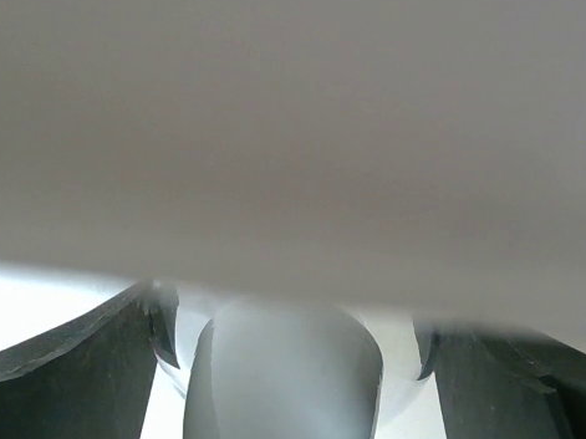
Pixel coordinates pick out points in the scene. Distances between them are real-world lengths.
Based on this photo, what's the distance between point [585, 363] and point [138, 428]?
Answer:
Approx. 96 millimetres.
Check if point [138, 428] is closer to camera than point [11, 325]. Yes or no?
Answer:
Yes.
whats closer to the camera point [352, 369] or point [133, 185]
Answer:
Point [352, 369].
